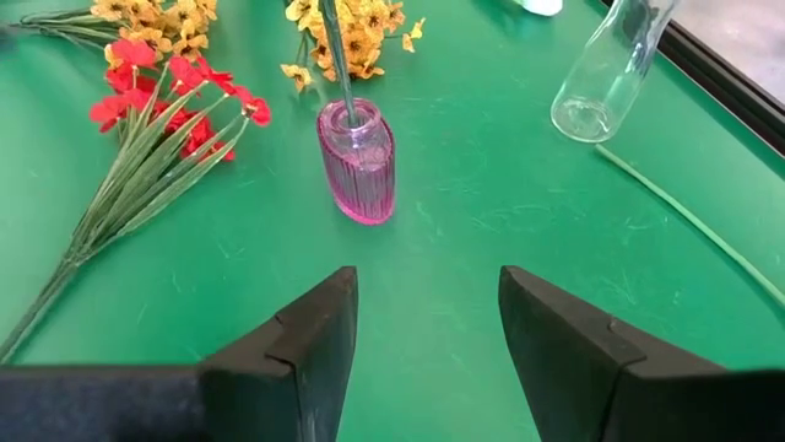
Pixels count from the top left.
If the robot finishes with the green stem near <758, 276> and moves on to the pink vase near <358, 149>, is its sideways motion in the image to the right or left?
left
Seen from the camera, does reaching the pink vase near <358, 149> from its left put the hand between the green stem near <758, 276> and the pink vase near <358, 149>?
no
